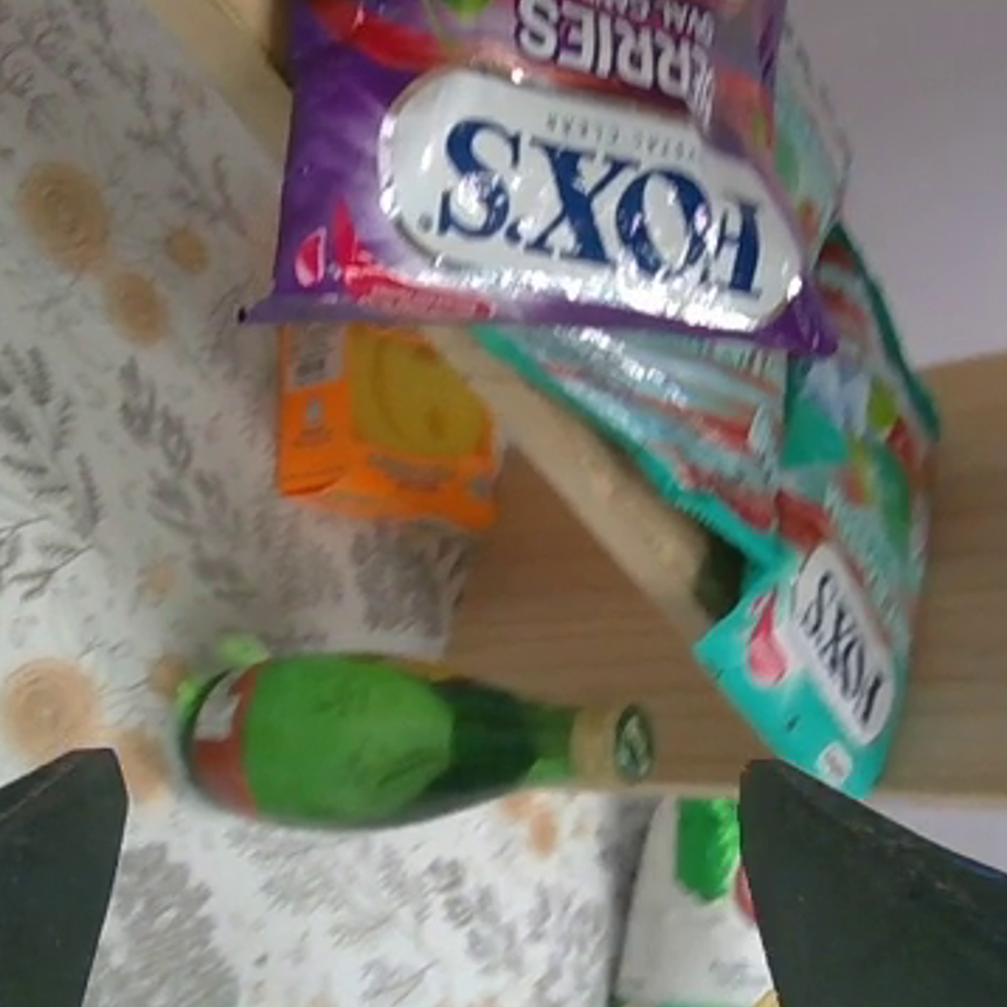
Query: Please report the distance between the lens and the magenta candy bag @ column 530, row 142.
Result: The magenta candy bag @ column 530, row 142 sits about 19.4 centimeters away.
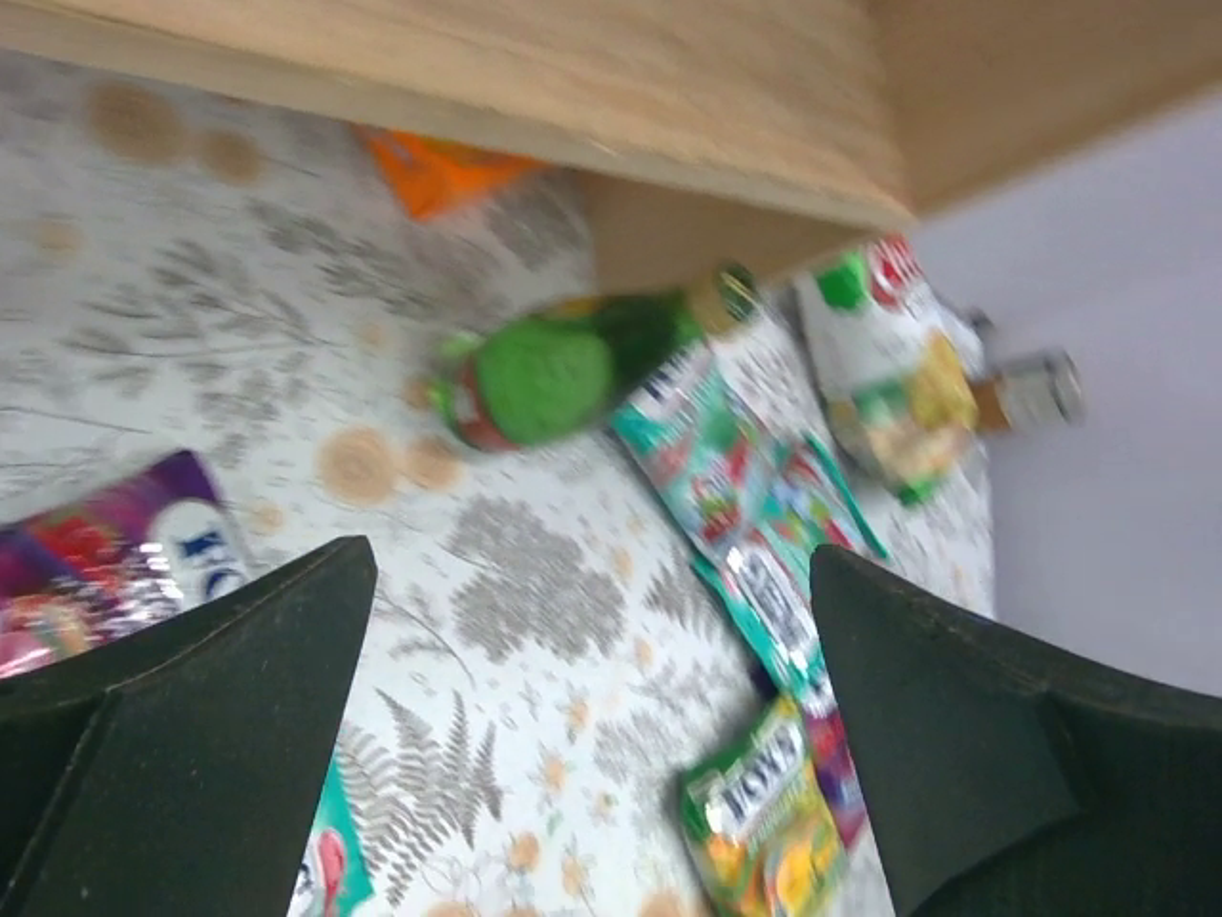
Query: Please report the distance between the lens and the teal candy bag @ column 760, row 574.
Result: The teal candy bag @ column 760, row 574 sits about 53.3 centimeters away.
